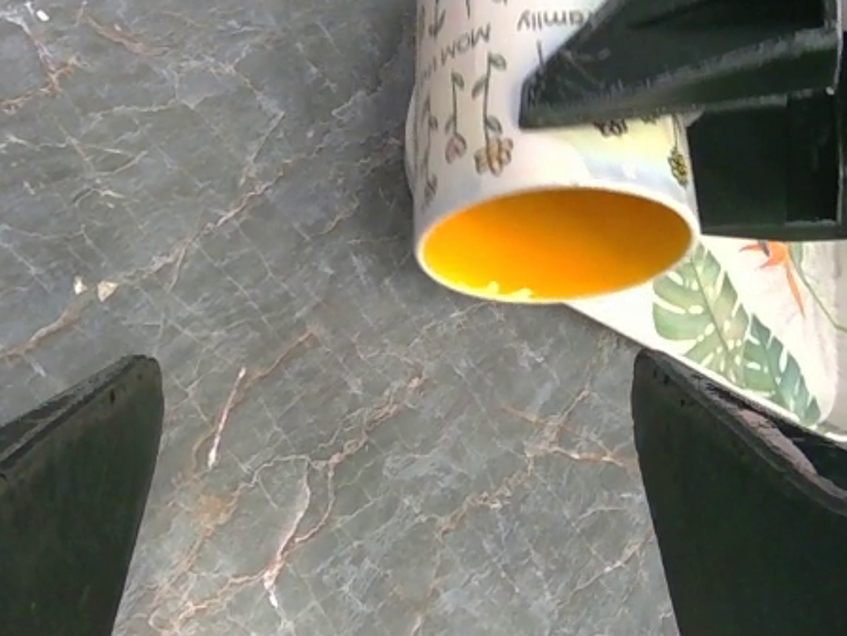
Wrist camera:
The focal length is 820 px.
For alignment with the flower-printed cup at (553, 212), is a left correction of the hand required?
No.
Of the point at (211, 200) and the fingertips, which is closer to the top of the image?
The point at (211, 200).
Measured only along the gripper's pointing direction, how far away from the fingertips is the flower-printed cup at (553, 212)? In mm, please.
118 mm.
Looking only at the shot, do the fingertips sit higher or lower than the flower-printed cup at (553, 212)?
Lower.
